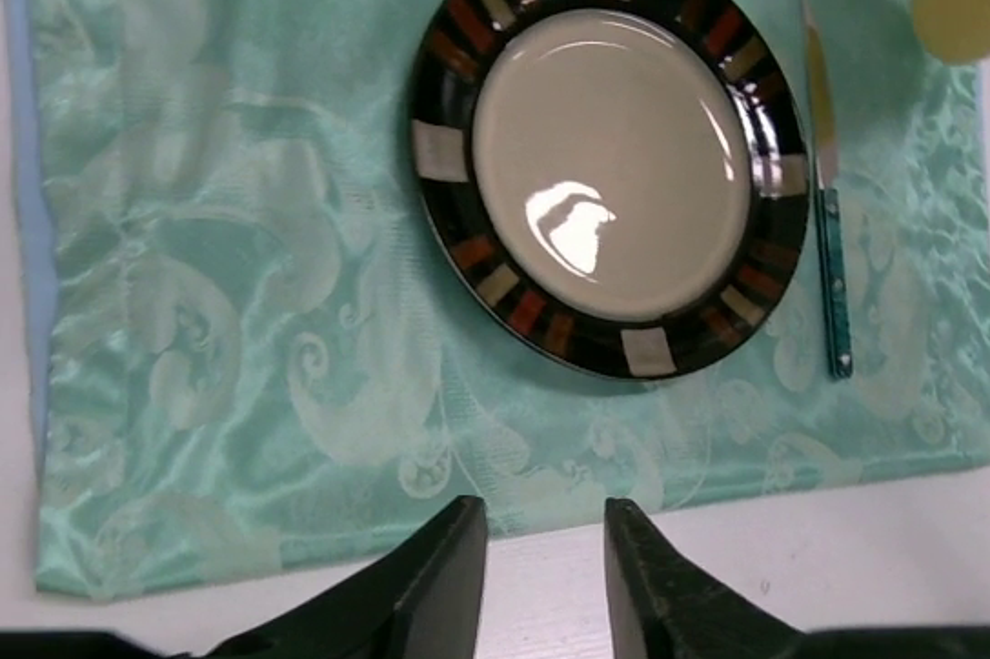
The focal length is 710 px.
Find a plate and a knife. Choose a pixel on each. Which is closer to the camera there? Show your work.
Plate: pixel (610, 153), depth: about 36.6 cm
Knife: pixel (841, 363), depth: about 42.8 cm
Depths: 36.6 < 42.8
Closer to the camera: plate
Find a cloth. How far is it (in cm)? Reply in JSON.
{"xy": [279, 377], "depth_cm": 30.5}
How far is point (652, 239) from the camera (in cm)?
37.5
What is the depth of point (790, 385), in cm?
41.7
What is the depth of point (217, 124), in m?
0.29
